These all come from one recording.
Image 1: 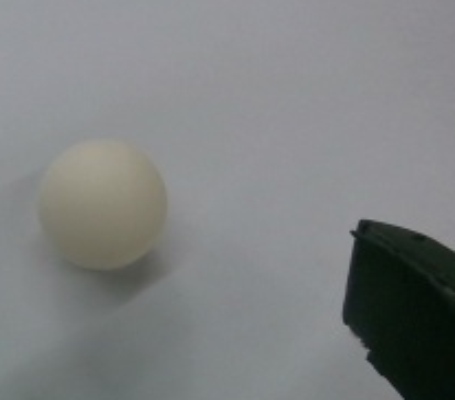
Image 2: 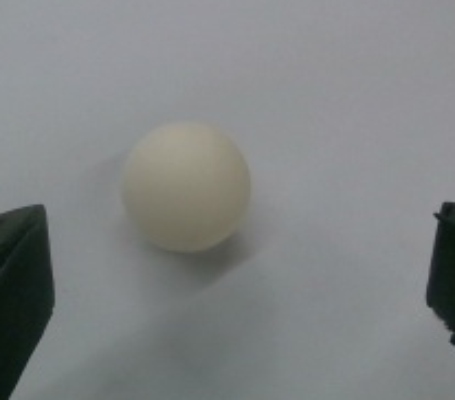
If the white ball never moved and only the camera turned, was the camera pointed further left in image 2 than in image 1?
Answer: yes
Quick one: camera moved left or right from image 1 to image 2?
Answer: left
